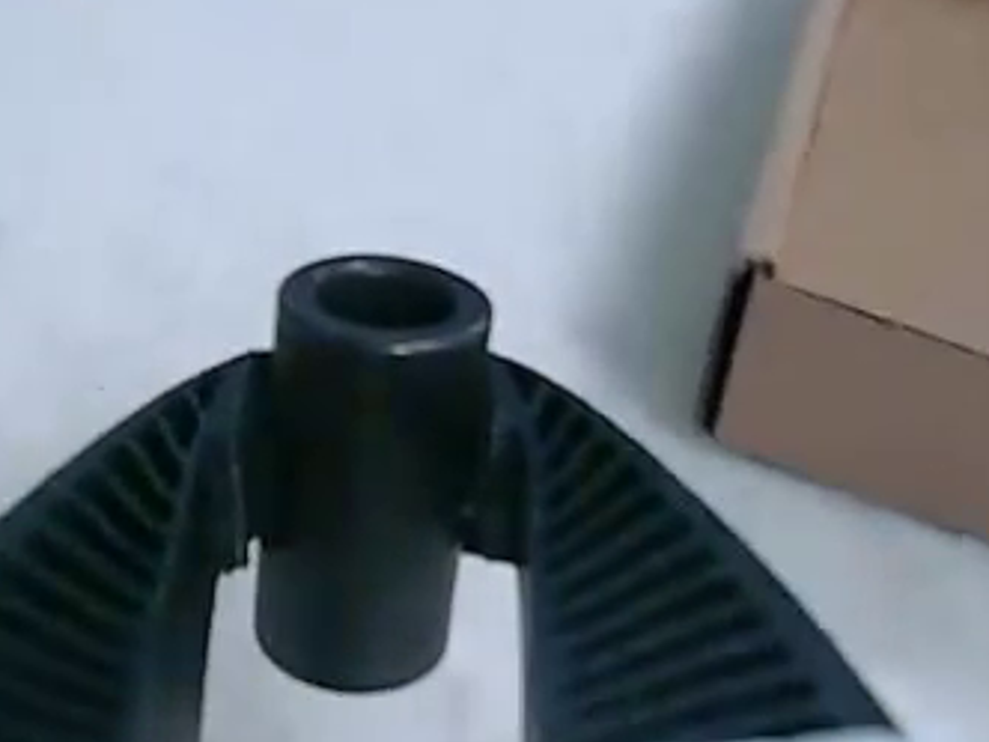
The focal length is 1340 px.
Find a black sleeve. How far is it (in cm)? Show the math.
Location: (373, 469)
Edges: (336, 688), (394, 257)
Size in pixels = sqrt((394 - 336)^2 + (688 - 257)^2) = 435 px
True size: about 4.2 cm
Depth = focal length * true size / size in pixels = 1340 * 4.2 / 435 = 12.9 cm
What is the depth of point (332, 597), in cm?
12.7
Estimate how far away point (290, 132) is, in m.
0.277
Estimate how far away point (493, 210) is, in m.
0.261
